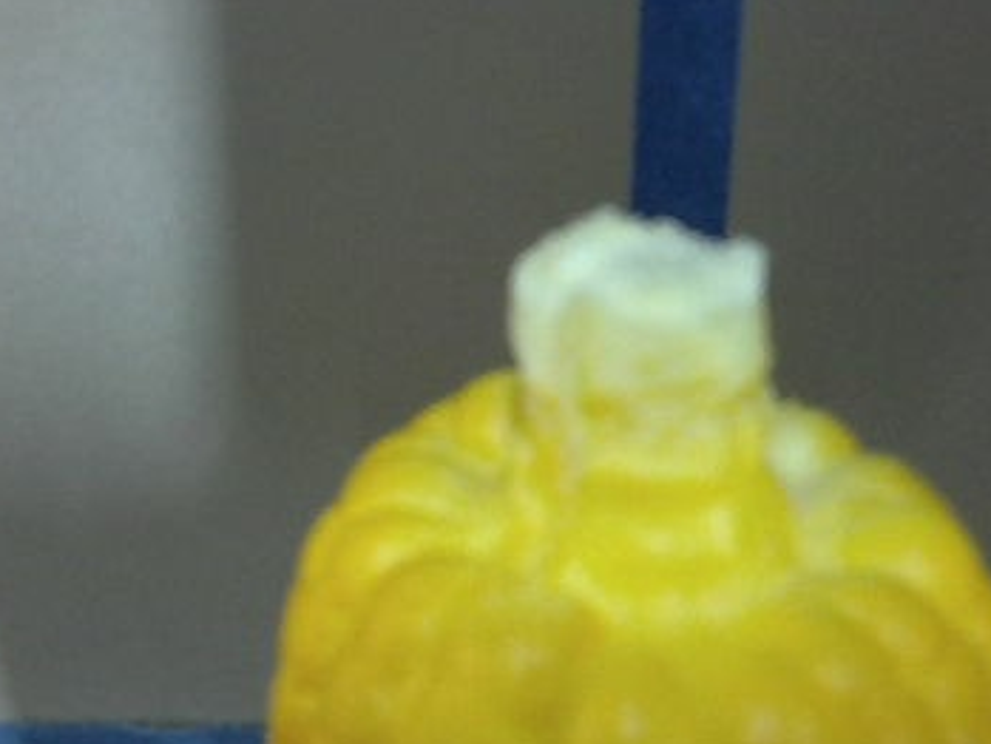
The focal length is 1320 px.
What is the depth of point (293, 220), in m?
0.134
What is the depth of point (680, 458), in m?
0.110
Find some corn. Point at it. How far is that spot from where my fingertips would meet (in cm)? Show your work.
Where the fingertips would meet: pixel (578, 738), depth ≈ 16.0 cm
Corn: pixel (654, 685), depth ≈ 9.8 cm
Ahead = object depth - fingertip depth = 9.8 - 16.0 = -6.2 cm
Right of the fingertips ≈ 0.1 cm
Down from the fingertips ≈ -2.6 cm
Straight-line distance = sqrt(ahead^2 + right^2 + down^2) = sqrt((-6.2)^2 + 0.1^2 + (-2.6)^2) = 6.7 cm
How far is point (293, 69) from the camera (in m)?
0.130
